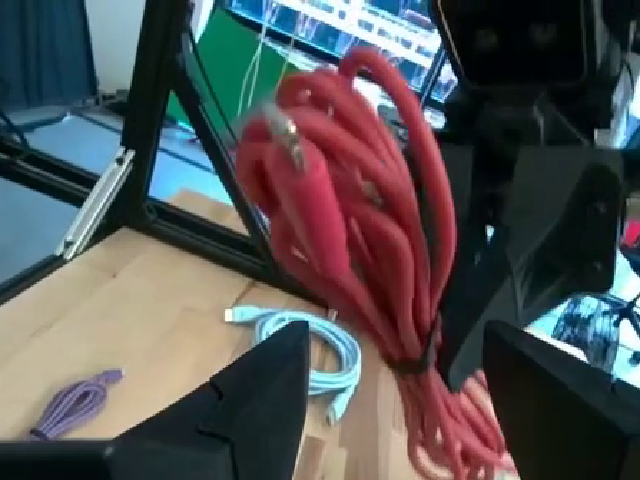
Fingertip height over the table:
30 cm.
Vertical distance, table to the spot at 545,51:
37 cm.
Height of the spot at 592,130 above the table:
35 cm.
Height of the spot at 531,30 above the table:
37 cm.
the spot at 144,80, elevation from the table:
19 cm.
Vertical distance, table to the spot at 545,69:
36 cm.
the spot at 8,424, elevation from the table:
0 cm.
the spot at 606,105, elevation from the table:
36 cm.
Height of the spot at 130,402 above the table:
0 cm.
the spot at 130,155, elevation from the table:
10 cm.
